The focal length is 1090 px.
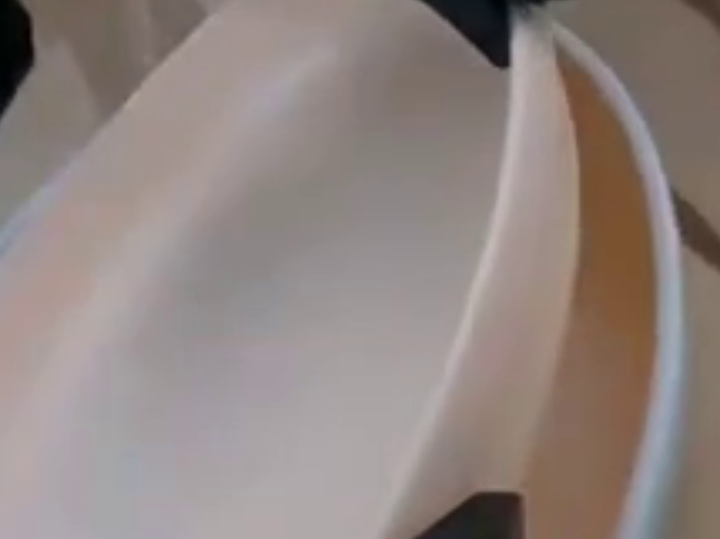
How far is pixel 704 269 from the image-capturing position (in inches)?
6.50

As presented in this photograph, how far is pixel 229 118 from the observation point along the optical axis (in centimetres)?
24.9

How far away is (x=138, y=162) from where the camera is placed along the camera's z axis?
0.830 feet

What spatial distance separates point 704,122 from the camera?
7.22 inches

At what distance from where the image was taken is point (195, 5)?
0.34m

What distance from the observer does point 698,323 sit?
16.0 cm

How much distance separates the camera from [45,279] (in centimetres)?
25.2
